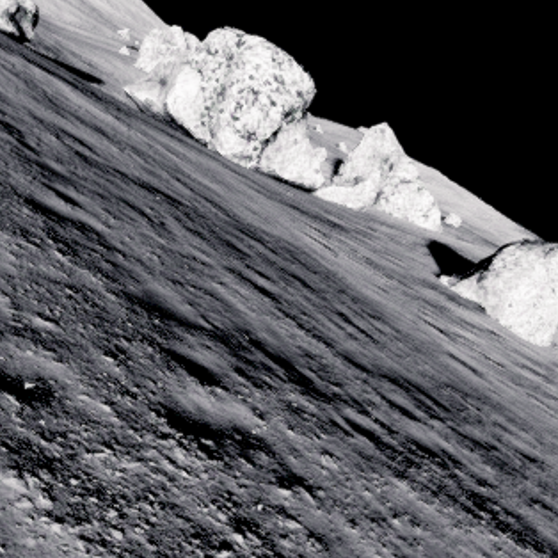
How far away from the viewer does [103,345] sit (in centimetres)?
484

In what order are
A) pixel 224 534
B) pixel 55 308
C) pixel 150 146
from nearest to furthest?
pixel 224 534, pixel 55 308, pixel 150 146

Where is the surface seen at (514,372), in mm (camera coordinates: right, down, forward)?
(7772, 3073, 18497)

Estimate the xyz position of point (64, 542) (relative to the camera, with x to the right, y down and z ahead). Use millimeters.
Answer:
(-1039, 1284, 2791)

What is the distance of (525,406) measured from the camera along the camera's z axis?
48.4ft

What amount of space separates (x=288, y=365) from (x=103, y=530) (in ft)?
14.5

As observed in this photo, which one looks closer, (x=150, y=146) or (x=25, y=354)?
(x=25, y=354)

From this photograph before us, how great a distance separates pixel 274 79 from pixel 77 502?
3311 centimetres

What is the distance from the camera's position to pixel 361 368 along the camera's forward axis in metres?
9.24

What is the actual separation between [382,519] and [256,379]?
6.46 ft

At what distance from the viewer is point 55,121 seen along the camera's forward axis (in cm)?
1325

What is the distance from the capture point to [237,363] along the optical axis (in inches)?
247

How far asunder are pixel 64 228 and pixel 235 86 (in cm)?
2867

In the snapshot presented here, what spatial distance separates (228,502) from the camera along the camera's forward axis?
12.7 feet

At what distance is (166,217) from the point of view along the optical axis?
35.6 ft

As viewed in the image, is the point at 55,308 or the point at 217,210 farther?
the point at 217,210

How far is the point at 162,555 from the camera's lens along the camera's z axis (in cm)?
309

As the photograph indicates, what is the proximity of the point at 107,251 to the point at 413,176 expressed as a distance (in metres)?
45.2

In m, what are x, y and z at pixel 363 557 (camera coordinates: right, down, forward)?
(0.64, 2.09, 4.24)

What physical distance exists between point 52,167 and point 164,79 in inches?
1268

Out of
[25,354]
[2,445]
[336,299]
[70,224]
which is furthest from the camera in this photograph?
[336,299]

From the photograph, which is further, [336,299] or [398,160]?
[398,160]

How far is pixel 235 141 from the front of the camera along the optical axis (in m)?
34.1
